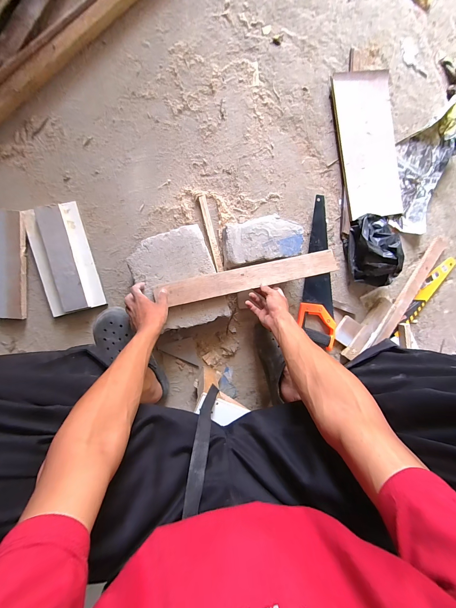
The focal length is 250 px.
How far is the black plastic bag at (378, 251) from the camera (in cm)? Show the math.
Endpoints: (375, 215), (375, 286)
Physical size ≈ 20.4 cm
Apparent size = 286 − 215 = 71 px
Depth = focal length × physical size / apparent size = 250 × 20.4 / 71 = 71.8 cm
